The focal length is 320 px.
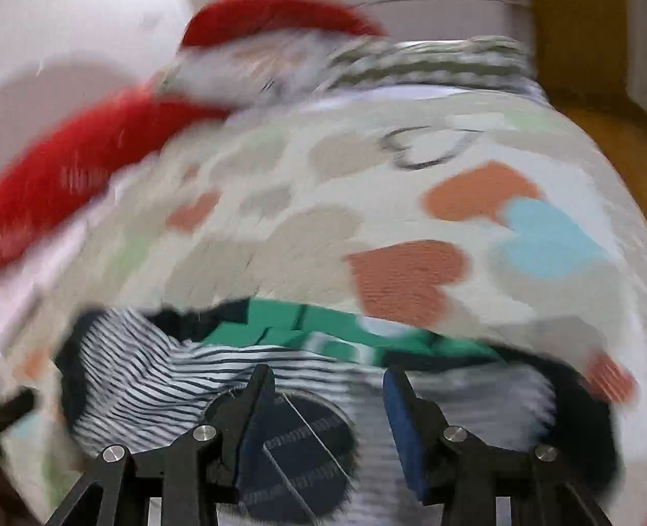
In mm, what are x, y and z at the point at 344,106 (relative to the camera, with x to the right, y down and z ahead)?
(38, -287, 528)

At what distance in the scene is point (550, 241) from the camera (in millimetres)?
203

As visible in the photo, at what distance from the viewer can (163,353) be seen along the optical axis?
217 mm

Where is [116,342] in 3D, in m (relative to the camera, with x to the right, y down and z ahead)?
(-0.184, 0.066, 0.230)

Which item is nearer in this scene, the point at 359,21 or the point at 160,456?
the point at 160,456

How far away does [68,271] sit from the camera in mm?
406

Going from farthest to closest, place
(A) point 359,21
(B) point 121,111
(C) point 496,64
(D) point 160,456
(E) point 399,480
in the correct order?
1. (A) point 359,21
2. (B) point 121,111
3. (C) point 496,64
4. (E) point 399,480
5. (D) point 160,456

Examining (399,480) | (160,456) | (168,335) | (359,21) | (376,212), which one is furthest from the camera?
(359,21)

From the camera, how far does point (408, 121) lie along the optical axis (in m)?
0.410

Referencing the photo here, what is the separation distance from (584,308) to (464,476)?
18.4 centimetres

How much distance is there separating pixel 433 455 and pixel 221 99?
76.6cm

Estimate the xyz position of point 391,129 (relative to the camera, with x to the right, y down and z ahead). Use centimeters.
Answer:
(9.1, -18.3, 39.8)

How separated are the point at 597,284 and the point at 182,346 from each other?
0.319 meters

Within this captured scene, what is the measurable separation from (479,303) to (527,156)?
0.694 feet

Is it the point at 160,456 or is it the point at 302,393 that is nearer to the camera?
the point at 160,456

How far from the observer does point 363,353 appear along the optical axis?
0.599ft

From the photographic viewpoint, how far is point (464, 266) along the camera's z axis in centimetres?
21.5

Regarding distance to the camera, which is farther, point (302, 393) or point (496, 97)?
point (496, 97)

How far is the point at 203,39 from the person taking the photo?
0.601m

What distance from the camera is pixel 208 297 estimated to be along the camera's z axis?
10.55 inches

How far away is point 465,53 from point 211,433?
650 mm

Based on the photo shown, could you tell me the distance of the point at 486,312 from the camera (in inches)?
7.28

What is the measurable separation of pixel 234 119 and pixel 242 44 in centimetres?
21.6
